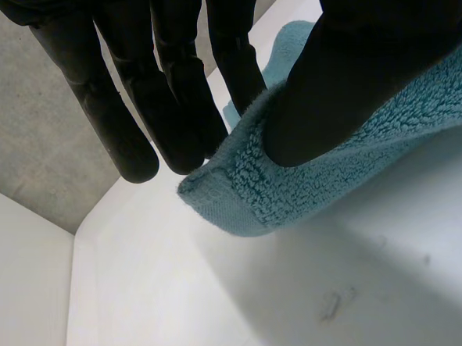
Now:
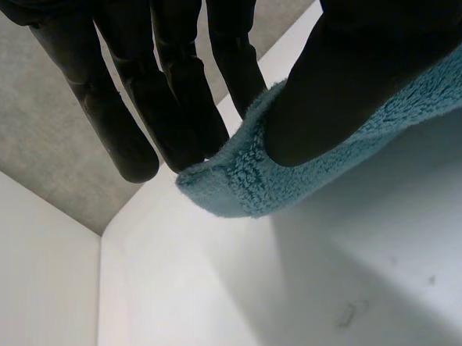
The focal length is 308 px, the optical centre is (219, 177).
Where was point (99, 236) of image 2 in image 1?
[72, 235]
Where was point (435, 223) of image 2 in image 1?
[429, 196]
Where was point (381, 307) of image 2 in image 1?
[370, 294]
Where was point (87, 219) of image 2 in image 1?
[59, 218]
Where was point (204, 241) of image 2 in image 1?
[177, 233]
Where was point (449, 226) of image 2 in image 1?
[444, 198]
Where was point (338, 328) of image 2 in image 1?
[321, 321]
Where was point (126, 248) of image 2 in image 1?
[98, 246]
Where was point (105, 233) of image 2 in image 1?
[79, 231]
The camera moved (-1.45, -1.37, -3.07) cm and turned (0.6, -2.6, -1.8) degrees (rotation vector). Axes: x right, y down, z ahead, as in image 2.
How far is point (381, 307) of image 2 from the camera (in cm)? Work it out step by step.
Same point in image 1: (370, 294)
Lens distortion: small
Corrected for the turn = (370, 294) rotated by (-0.6, 2.6, 1.8) degrees = (384, 306)
Shift in x = 384 − 381 = 3 px, too small to triangulate
Estimated depth ≈ 18.5 cm
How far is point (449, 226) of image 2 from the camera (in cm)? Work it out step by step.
Same point in image 1: (444, 198)
Lens distortion: small
Corrected for the turn = (444, 198) rotated by (-0.6, 2.6, 1.8) degrees = (466, 210)
Shift in x = 466 − 449 = 17 px
Pixels from centre = 466 − 219 = 247 px
Depth = (focal length × move right − pixels from centre × move ahead) / shift = (308 × (-1.45) − 247 × (-3.07)) / 17 = (-446.6 − (-758.29)) / 17 = 311.69 / 17 = 18.3 cm
